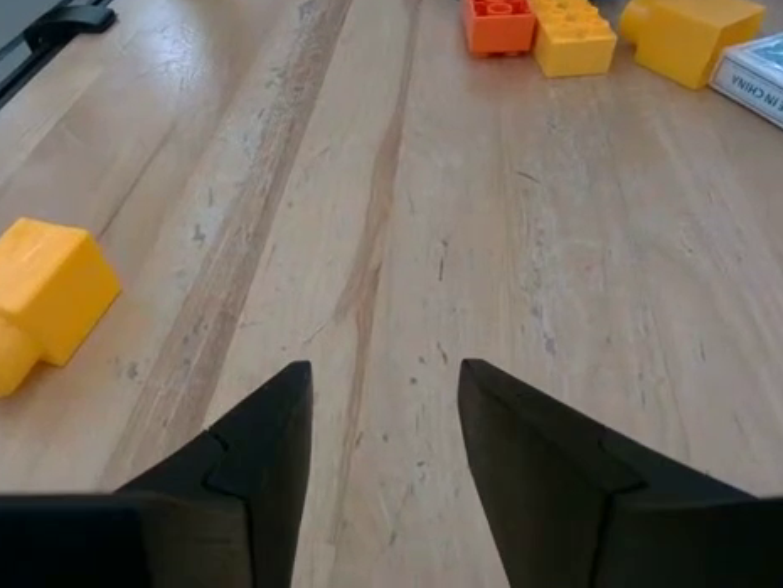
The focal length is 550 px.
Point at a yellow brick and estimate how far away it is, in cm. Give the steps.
Pixel: (576, 39)
Endpoints: (537, 32), (608, 26)
Span in pixels = √((608 - 537)² + (32 - 26)²) = 71 px
Physical span ≈ 3.4 cm
Depth = focal length · physical span / span in pixels = 550 · 3.4 / 71 = 26.3 cm
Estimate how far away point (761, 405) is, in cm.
15.8
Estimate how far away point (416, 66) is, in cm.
30.3
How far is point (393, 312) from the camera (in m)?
0.192
